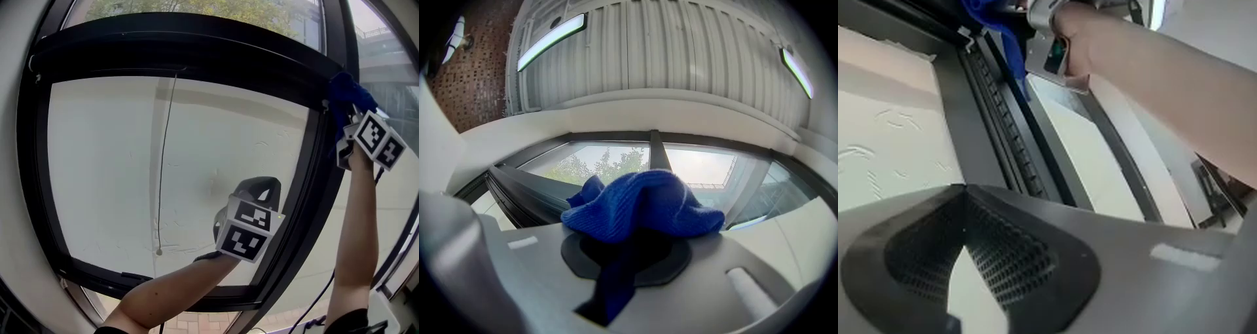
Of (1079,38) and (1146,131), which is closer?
(1079,38)

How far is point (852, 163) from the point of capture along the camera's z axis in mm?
126

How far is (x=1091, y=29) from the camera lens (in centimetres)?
18.6

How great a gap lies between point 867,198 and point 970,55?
21.7cm

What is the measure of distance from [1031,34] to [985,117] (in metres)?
0.118

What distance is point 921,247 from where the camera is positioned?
3.09 inches

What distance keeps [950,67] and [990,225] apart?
24.3 centimetres

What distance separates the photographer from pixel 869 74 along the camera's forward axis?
0.506 ft

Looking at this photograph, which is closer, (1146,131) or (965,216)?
(965,216)

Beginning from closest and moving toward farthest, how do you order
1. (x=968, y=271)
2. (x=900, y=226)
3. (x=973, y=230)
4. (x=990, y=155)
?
(x=900, y=226) → (x=973, y=230) → (x=968, y=271) → (x=990, y=155)

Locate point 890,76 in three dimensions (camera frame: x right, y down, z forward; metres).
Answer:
(-0.176, -0.096, 0.182)

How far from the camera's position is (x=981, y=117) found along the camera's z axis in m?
0.242

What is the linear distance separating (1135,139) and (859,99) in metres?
2.818

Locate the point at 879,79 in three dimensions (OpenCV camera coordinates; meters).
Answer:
(-0.178, -0.086, 0.166)

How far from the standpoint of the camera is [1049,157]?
0.842 feet

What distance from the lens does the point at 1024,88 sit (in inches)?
10.64

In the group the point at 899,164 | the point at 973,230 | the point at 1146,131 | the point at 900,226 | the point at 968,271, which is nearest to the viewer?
the point at 900,226

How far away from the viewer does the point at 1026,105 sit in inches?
10.26

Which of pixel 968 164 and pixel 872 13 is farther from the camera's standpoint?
pixel 968 164

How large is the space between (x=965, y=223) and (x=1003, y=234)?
0.030 metres

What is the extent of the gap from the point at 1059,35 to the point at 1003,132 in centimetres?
12.2

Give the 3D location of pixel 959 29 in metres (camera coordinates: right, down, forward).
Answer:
(-0.103, -0.173, 0.217)

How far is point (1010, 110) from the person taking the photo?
24.0cm
